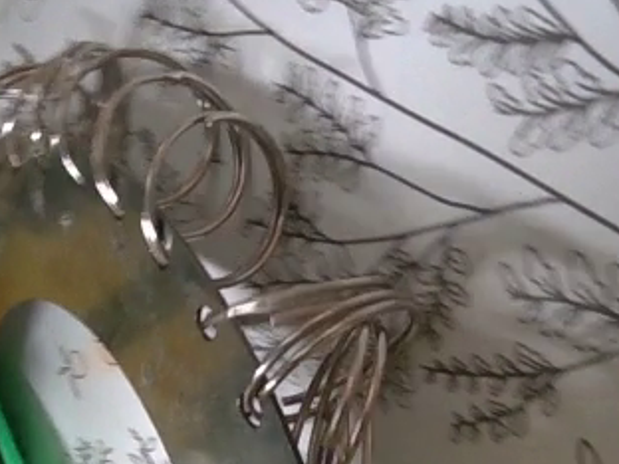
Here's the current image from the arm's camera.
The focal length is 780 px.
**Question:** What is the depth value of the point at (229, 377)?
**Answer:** approximately 9.9cm

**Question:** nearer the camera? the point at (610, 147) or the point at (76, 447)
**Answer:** the point at (610, 147)

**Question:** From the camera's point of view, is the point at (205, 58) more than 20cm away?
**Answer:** no

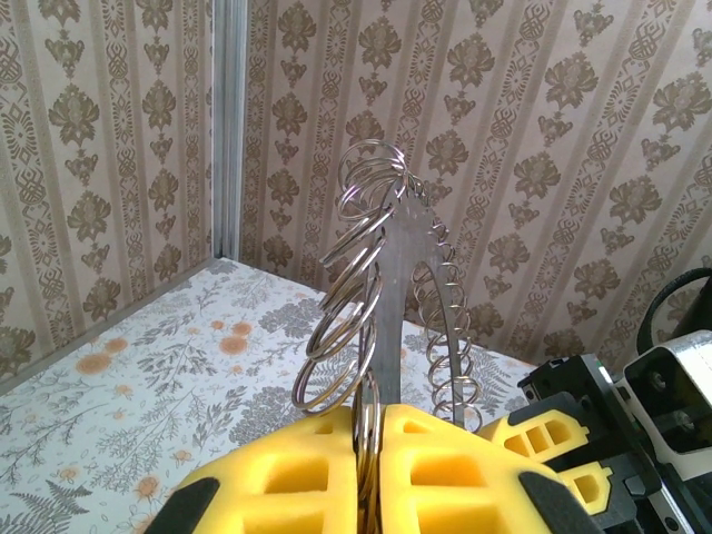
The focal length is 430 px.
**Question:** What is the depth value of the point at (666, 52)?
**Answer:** approximately 54.7cm

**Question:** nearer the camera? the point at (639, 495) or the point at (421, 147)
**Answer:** the point at (639, 495)

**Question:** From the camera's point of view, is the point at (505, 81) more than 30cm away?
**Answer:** yes

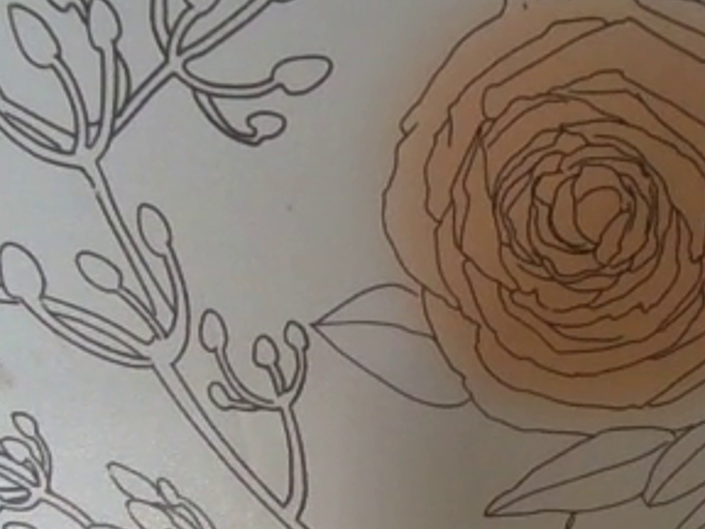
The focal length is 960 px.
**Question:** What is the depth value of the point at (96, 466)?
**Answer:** approximately 9.7cm

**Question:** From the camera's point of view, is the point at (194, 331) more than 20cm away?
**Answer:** no

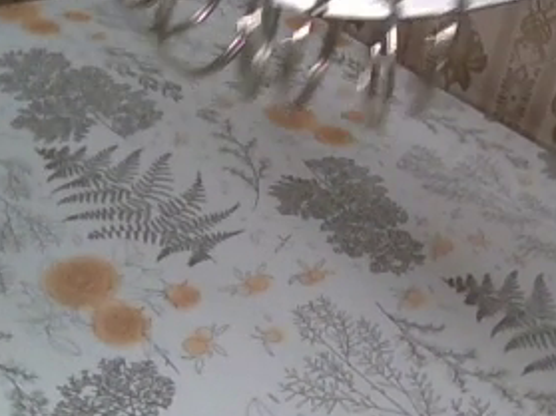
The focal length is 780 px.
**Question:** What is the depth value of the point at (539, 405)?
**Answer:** approximately 41.1cm

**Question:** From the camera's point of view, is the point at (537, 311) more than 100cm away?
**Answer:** no

